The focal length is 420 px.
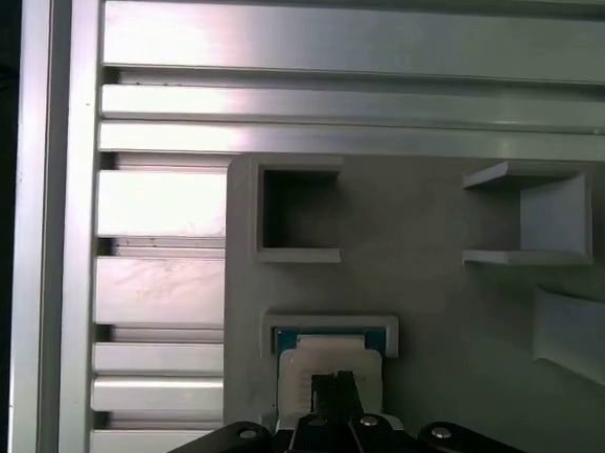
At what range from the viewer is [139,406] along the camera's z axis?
191 millimetres

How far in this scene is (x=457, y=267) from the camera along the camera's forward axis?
0.617 feet

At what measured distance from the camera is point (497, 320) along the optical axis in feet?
0.617

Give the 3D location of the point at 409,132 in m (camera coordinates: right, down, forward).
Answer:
(0.051, -0.045, 0.197)

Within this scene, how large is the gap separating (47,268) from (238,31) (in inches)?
5.57

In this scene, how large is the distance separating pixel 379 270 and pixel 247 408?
85mm

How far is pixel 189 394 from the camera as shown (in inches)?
7.53

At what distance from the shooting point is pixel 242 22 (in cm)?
19.6

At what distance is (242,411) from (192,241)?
0.262 feet

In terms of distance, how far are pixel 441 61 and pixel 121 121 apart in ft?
0.506

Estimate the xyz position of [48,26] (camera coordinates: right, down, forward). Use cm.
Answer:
(-11.8, -9.3, 19.3)

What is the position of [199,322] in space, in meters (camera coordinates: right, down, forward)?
(-0.048, 0.044, 0.192)

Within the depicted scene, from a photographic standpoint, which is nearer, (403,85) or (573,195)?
(573,195)

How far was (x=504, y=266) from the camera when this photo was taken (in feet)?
0.619

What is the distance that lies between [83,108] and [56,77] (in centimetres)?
1.9

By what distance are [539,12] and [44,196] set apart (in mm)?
253

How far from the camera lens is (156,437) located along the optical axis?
190mm

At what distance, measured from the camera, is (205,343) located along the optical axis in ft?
0.630

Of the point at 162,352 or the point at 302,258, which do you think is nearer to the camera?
the point at 302,258

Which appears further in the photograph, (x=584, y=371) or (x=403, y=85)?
(x=403, y=85)

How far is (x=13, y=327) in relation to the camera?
189 millimetres
